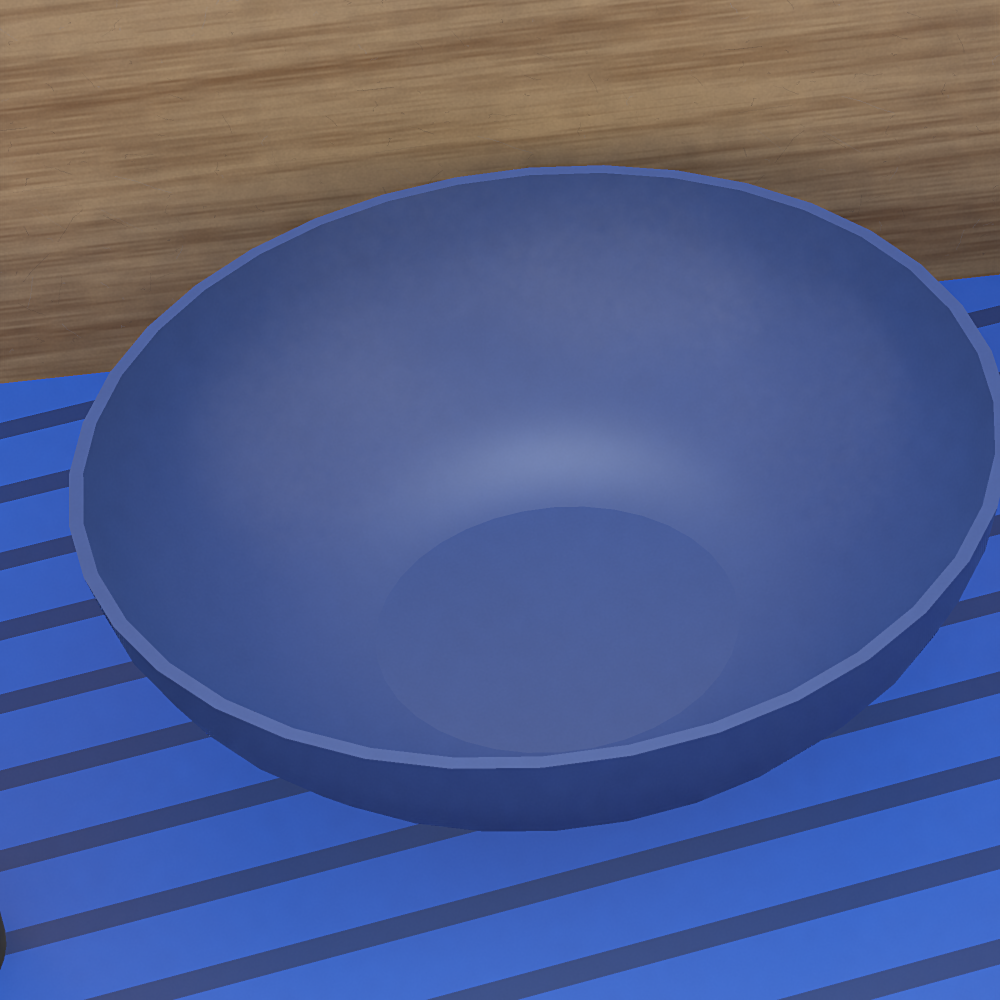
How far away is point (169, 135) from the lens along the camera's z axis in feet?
2.726

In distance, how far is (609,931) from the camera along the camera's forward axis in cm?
71.8

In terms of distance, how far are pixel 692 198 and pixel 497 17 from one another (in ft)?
0.197

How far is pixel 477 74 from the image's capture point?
0.825m

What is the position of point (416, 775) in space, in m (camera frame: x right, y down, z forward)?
(-0.016, 0.052, 0.681)

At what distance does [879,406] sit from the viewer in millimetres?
790

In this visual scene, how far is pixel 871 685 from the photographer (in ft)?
2.287

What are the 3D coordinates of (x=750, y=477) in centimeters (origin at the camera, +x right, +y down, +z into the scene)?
(5.6, -0.5, 80.6)

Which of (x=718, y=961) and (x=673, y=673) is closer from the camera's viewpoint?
(x=718, y=961)

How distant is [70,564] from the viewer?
2.690 feet

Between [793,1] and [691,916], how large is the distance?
22.1cm

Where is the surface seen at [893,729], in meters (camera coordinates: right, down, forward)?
(0.082, 0.048, 0.753)

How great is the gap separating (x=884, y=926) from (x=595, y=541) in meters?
0.130

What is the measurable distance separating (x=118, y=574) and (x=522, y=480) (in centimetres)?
10.9

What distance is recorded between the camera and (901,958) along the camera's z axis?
70.5cm

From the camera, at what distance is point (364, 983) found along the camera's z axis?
713 millimetres

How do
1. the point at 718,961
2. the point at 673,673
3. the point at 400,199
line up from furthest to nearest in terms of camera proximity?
the point at 400,199 > the point at 673,673 > the point at 718,961

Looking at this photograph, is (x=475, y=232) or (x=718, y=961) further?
(x=475, y=232)

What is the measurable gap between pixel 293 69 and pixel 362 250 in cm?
4.4

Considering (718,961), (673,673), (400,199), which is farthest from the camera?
(400,199)

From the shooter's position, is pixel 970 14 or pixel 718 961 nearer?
pixel 718 961

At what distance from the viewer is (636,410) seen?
0.823 m

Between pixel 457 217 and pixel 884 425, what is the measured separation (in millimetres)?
111
